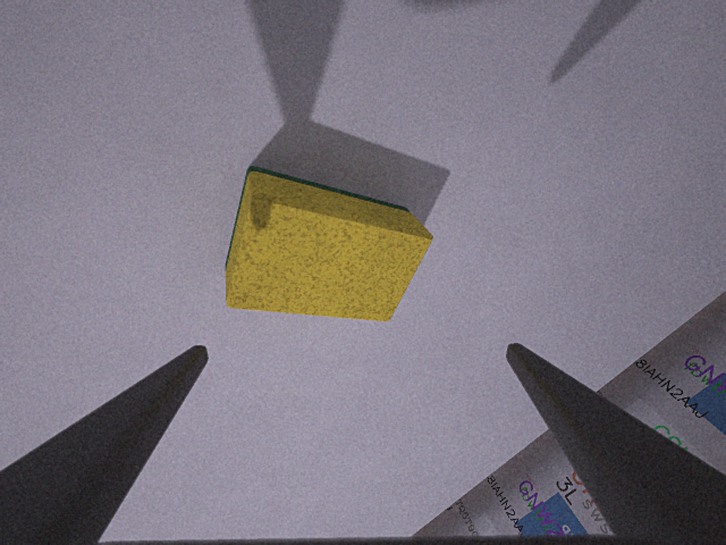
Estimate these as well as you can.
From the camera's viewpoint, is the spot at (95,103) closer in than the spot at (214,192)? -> yes
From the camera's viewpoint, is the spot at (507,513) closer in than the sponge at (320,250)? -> no
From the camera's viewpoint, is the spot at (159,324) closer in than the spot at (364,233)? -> no
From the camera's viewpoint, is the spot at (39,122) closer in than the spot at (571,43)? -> yes
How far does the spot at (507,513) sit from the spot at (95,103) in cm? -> 65.0
